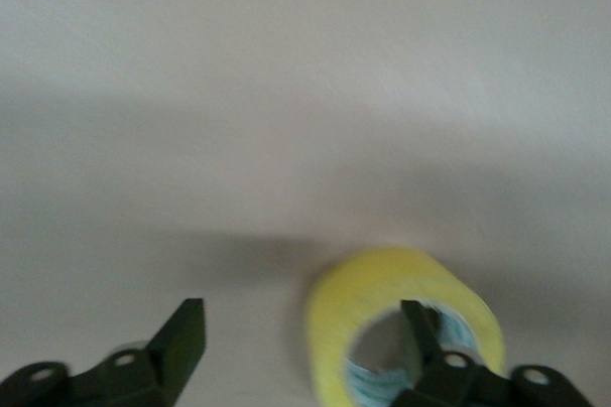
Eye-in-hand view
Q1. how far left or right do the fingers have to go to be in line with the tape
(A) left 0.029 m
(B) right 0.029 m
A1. B

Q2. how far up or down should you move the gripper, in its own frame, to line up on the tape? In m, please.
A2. Up 0.001 m

